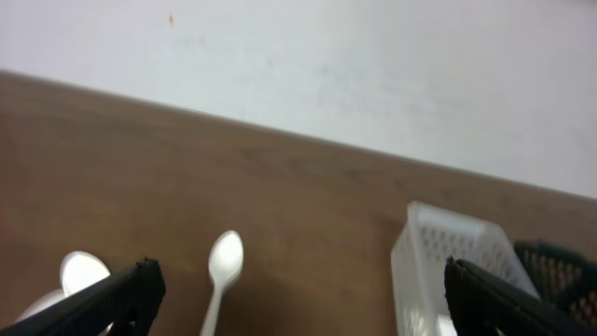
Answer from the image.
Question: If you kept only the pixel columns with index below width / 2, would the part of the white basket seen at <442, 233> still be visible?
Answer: no

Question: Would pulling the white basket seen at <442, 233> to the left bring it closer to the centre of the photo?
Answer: yes

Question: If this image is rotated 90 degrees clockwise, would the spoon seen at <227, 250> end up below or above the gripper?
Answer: above

